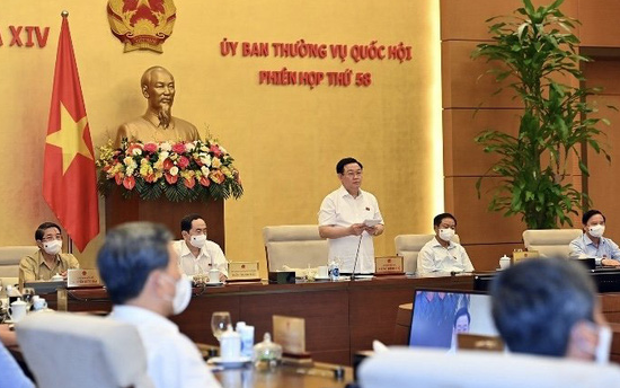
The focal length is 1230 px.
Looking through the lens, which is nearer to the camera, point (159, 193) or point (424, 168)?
point (159, 193)

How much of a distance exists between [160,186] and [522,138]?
10.9 ft

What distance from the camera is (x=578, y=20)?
11.4 m

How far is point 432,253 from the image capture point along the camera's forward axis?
27.9 ft

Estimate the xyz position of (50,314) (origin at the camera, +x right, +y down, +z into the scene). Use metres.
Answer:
(-0.64, 0.30, 3.03)

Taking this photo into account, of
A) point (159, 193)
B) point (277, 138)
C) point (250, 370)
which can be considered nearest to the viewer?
point (250, 370)

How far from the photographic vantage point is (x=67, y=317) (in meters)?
2.86

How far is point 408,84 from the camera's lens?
10984 millimetres

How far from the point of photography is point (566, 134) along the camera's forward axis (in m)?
10.1

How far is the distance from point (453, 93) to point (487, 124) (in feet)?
1.40

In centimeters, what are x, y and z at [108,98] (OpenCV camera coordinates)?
(-161, -76, 980)

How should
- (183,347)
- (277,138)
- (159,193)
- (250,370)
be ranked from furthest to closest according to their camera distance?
1. (277,138)
2. (159,193)
3. (250,370)
4. (183,347)

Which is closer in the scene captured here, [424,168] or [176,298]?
[176,298]

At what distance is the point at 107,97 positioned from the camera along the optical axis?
9.79 metres

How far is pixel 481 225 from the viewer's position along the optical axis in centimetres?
1087

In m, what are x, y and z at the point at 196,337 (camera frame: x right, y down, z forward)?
(-0.63, 0.80, 6.82)

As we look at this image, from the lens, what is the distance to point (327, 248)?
8.48m

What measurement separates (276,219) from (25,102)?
91.1 inches

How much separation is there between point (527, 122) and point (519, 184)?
521mm

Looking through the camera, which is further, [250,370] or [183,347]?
[250,370]

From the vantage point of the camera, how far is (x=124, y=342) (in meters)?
2.60

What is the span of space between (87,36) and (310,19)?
6.49ft

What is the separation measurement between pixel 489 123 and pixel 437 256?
109 inches
